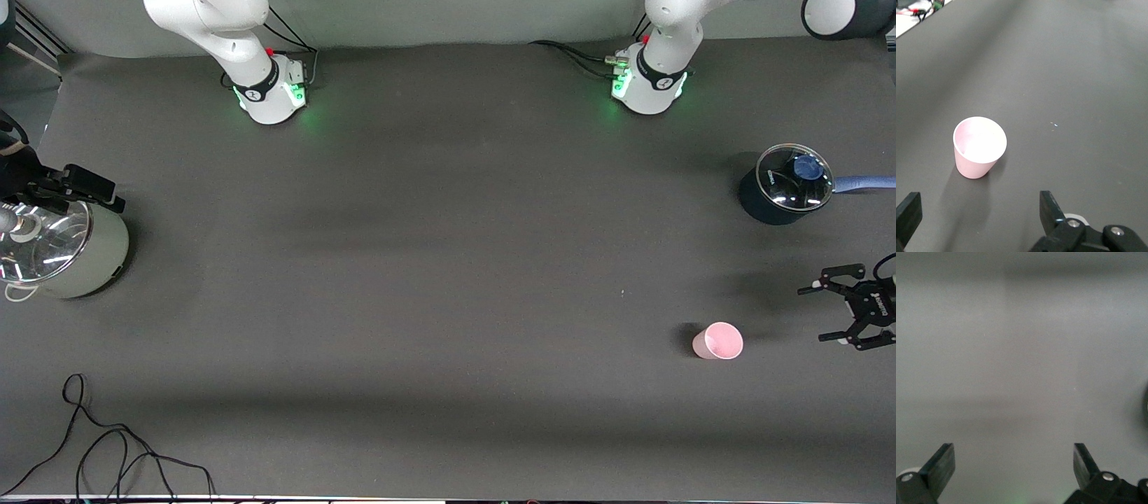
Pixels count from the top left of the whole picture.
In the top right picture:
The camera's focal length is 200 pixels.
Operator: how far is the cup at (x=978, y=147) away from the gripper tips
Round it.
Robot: 7 inches away.
